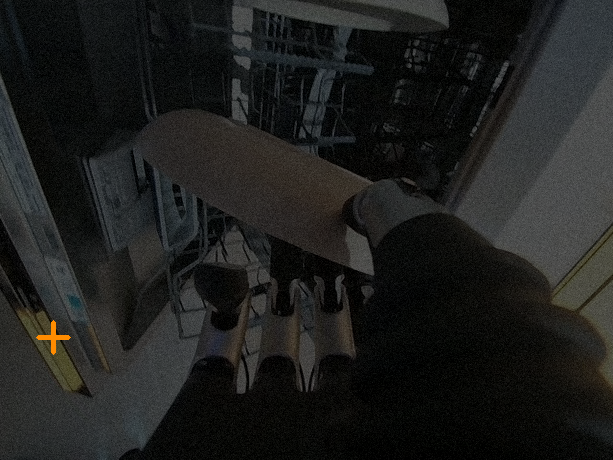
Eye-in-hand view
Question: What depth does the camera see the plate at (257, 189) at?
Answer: I'd estimate 13.6 centimeters.

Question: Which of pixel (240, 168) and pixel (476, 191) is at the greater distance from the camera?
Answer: Pixel (476, 191), I'd say.

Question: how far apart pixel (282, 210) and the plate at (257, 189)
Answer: Looks like 1.5 centimeters.

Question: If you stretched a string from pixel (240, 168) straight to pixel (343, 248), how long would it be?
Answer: Around 6.1 centimeters, point to point.

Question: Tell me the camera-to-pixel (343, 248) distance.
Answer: Its depth is about 13.5 centimeters.

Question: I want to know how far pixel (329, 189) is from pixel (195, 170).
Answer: Around 6.4 centimeters, point to point.

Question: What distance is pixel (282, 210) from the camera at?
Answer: Somewhere near 13.5 centimeters.

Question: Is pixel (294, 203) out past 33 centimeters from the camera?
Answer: No.

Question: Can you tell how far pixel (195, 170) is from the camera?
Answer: 13.8 centimeters, roughly.

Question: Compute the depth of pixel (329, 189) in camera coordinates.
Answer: Estimated at 13.7 centimeters.

